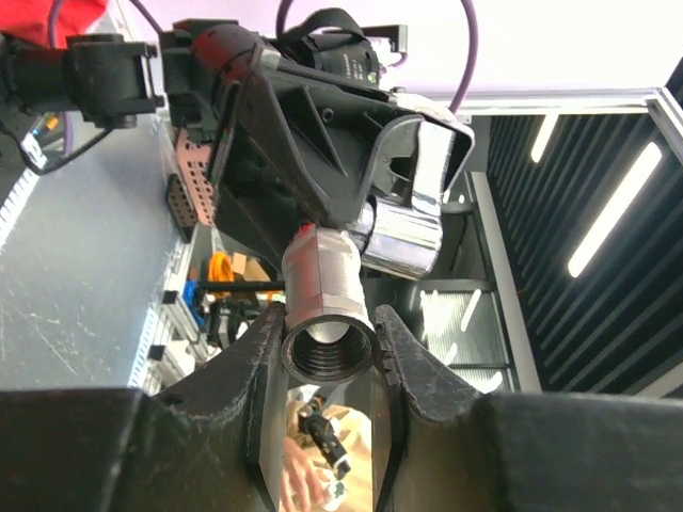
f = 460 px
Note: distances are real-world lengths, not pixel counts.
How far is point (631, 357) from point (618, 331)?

0.27 m

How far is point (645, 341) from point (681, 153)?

2.45 m

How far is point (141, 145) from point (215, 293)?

3.08 m

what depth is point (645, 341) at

2.77 m

